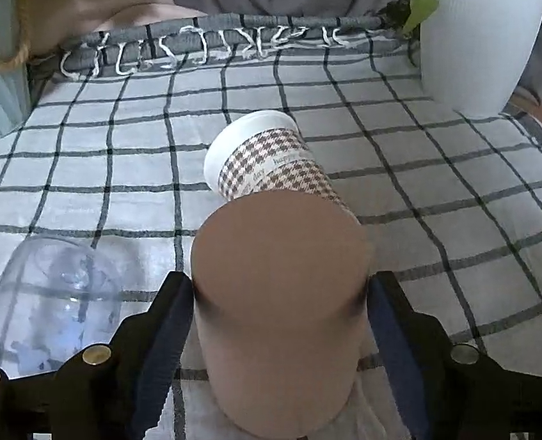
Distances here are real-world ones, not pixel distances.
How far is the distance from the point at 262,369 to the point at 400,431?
0.10 meters

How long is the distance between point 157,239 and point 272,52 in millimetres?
311

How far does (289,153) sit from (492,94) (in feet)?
0.90

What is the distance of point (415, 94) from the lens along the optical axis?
0.41 m

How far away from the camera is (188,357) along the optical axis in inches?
8.11

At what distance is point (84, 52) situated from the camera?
440 mm

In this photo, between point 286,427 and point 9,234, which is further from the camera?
point 9,234

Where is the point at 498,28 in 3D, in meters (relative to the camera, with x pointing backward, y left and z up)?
(-0.294, -0.216, 0.176)

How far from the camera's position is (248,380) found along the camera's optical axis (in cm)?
13.3

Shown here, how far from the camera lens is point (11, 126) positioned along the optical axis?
0.37 m

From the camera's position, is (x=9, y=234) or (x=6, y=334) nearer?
(x=6, y=334)

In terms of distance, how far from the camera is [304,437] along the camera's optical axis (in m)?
0.17

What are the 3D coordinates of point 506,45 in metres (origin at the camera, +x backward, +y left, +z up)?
(-0.308, -0.233, 0.167)

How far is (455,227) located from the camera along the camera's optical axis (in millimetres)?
268

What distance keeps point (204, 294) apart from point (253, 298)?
0.01m

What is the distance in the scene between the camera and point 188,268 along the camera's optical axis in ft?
0.81

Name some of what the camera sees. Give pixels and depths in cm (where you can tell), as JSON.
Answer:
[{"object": "patterned paper cup", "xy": [268, 167], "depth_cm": 22.6}, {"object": "plain tan cup", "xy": [280, 314], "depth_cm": 10.9}, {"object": "clear plastic cup", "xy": [53, 309]}, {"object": "checked cloth", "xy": [507, 231], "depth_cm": 26.1}, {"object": "white plant pot", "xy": [479, 52], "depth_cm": 32.3}]

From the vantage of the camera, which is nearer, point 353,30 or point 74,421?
point 74,421
